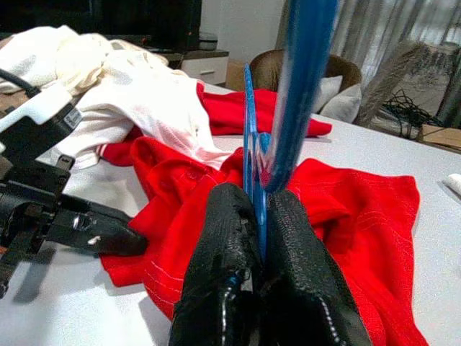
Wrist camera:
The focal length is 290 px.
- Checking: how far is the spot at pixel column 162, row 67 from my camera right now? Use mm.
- 390 mm
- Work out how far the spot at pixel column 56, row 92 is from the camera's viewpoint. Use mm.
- 166 mm
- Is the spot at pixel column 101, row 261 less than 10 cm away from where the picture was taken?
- nope
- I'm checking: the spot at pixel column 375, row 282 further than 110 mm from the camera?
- yep
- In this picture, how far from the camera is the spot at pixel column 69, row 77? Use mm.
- 352 mm
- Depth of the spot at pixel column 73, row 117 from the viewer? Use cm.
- 17.3 cm
